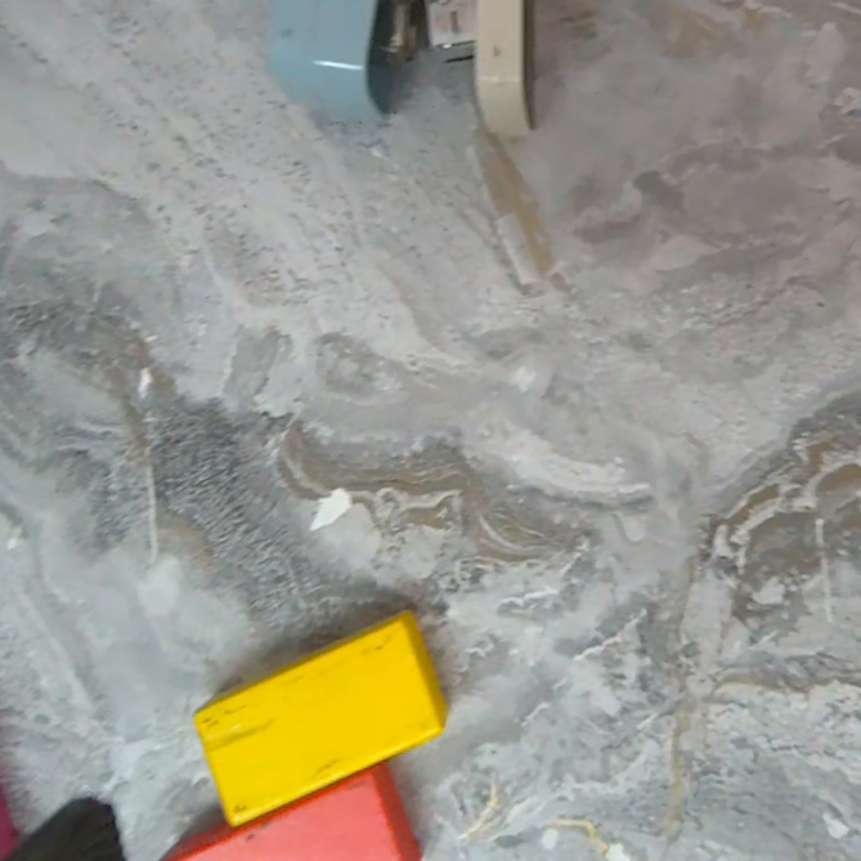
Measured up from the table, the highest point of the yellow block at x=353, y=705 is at 15 millimeters.
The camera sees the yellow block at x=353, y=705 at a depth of 219 millimeters.
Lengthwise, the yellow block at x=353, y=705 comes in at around 60 millimeters.
